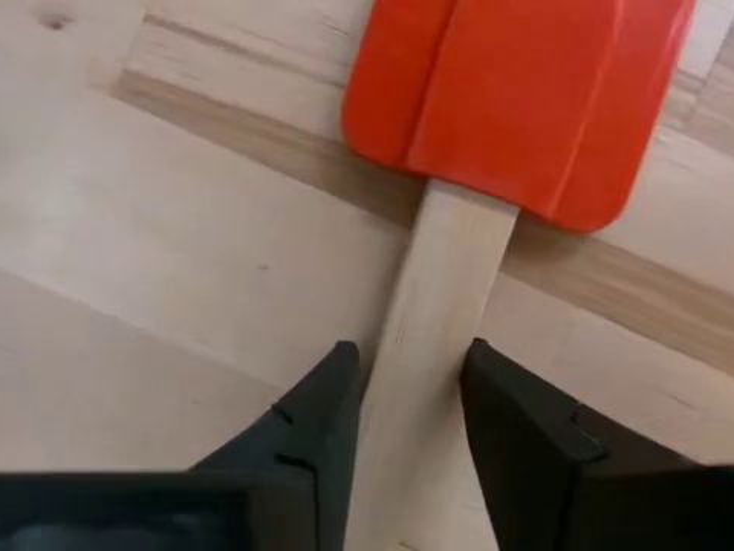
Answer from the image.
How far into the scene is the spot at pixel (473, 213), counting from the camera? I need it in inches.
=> 4.1 inches
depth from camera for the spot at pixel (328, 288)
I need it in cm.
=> 11.5 centimetres
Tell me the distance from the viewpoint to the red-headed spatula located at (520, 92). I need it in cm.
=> 10.0 centimetres
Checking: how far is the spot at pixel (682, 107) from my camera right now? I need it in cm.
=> 10.9 centimetres
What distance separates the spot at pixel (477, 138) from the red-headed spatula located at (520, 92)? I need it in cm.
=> 1.2 centimetres
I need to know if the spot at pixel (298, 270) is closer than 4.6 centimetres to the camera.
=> no
